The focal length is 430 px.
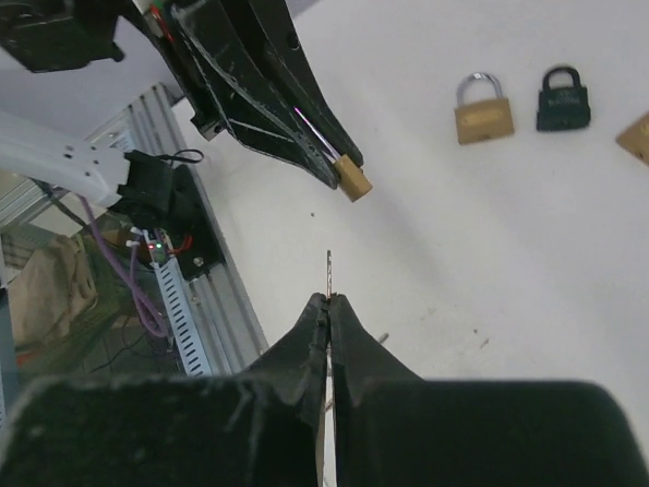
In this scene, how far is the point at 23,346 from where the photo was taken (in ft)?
3.11

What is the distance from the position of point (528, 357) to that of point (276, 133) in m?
0.36

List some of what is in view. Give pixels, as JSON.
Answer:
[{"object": "thin silver metal key", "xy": [328, 272]}]

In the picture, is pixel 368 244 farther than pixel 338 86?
No

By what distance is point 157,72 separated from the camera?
2.623 feet

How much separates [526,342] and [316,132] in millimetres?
342

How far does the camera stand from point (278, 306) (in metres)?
0.57

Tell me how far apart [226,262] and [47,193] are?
0.46 meters

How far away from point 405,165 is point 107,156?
1.227ft

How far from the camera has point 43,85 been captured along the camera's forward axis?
2.379ft

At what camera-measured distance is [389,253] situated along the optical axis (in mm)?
535

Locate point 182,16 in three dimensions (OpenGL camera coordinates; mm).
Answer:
(-65, 104, -197)

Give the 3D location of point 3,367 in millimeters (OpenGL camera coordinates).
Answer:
(-549, -212, -729)

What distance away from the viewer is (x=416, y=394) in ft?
0.11

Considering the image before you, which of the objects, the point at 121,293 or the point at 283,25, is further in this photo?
the point at 121,293

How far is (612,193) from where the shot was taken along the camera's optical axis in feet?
1.52

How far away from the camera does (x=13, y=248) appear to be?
0.97 m

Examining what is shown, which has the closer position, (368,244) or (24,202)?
(368,244)
